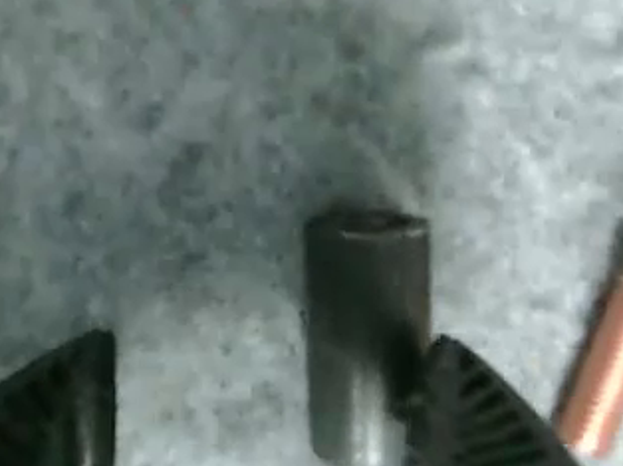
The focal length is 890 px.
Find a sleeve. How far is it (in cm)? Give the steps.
Location: (368, 326)
Endpoints: (306, 342), (431, 340)
Size in pixels = √((431 − 306)² + (342 − 340)²) = 125 px
True size ≈ 1.8 cm
Distance from the camera = focal length × true size / size in pixels = 890 × 1.8 / 125 = 12.8 cm
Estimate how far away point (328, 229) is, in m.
0.13
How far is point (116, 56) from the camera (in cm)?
11.7
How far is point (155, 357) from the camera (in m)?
0.12
